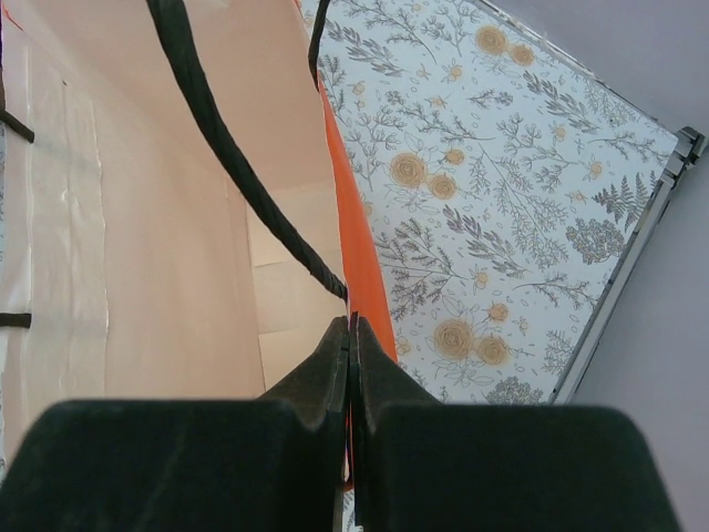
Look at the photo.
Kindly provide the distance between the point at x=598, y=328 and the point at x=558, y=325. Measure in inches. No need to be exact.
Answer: The 3D distance between the point at x=598, y=328 and the point at x=558, y=325 comes to 2 inches.
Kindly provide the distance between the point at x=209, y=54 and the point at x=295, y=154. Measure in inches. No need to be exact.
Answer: The 3D distance between the point at x=209, y=54 and the point at x=295, y=154 comes to 4 inches.
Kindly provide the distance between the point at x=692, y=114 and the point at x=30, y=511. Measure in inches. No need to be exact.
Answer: The 3D distance between the point at x=692, y=114 and the point at x=30, y=511 comes to 26 inches.
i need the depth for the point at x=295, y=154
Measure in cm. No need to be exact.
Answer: Looking through the camera, the point at x=295, y=154 is about 34 centimeters away.
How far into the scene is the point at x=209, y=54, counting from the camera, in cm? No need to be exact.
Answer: The point at x=209, y=54 is at a depth of 25 centimeters.
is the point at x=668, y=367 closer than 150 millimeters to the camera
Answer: No.
